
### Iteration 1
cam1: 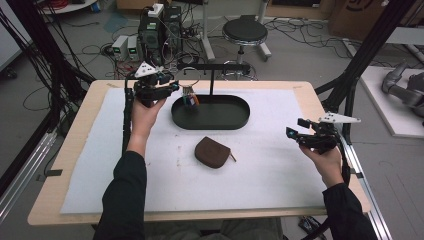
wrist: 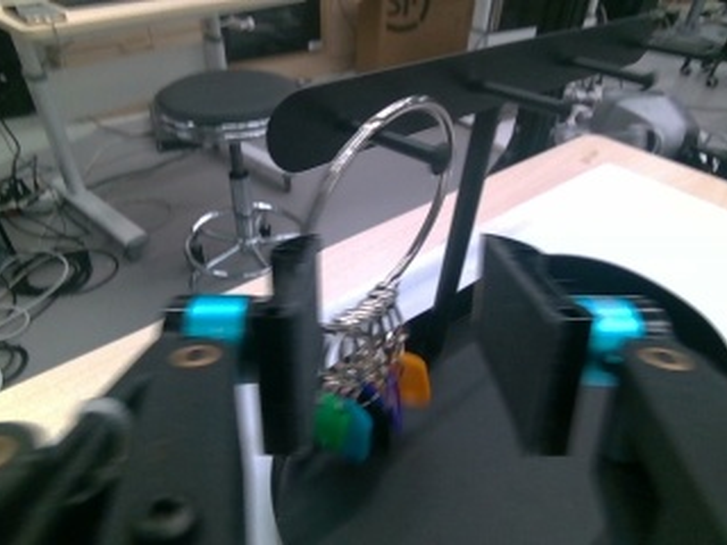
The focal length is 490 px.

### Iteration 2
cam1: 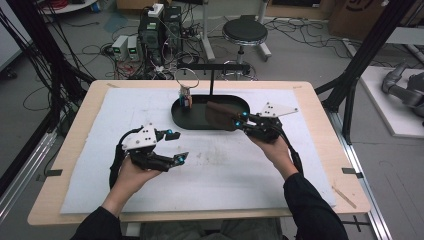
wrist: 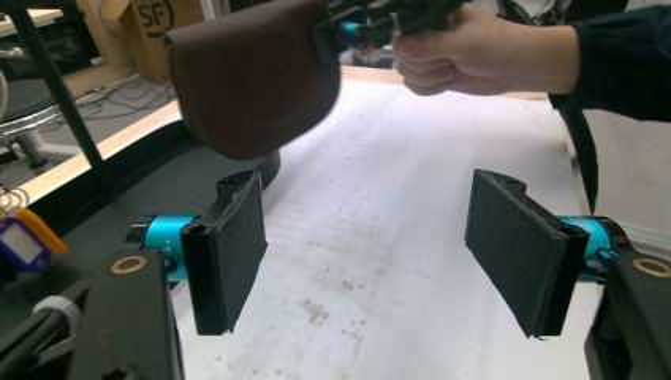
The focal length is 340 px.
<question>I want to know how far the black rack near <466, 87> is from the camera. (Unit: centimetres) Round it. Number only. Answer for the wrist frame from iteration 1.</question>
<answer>18</answer>
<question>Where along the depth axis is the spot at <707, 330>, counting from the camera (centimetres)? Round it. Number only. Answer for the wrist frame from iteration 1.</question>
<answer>31</answer>
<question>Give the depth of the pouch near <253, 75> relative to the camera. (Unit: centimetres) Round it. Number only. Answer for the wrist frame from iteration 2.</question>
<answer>20</answer>
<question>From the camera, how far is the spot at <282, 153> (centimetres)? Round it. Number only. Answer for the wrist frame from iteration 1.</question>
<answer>14</answer>
